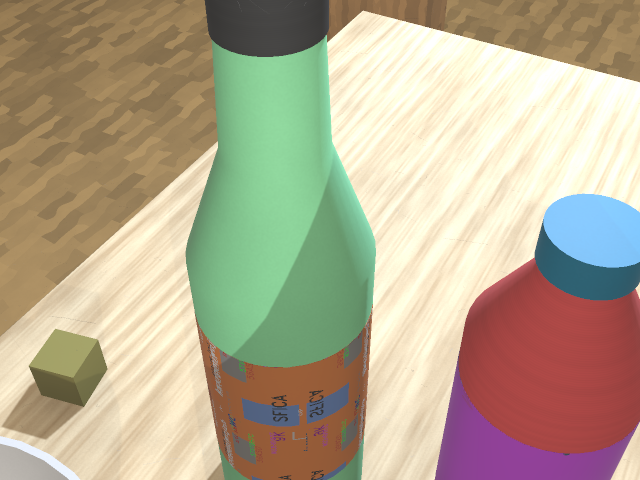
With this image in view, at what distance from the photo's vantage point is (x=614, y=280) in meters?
0.205

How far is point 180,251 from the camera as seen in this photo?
43.8cm

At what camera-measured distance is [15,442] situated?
0.970 ft

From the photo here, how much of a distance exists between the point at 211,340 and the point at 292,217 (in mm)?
58

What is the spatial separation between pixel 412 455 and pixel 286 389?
4.79 inches

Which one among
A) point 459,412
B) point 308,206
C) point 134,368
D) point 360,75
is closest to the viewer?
point 308,206

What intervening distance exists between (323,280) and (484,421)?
0.243 ft

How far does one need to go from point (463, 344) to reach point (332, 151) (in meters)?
0.081

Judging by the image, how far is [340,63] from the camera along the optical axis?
1.922 feet

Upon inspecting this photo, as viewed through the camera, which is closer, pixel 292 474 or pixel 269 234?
pixel 269 234

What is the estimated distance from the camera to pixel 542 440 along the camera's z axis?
0.764ft

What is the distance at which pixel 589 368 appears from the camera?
8.64 inches

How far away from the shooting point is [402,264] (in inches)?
16.92

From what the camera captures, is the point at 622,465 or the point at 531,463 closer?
the point at 531,463

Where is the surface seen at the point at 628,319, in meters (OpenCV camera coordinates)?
(0.088, 0.023, 0.219)

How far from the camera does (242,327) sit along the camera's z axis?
0.743ft

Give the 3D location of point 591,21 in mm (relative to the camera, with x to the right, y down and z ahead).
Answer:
(754, -607, 2129)
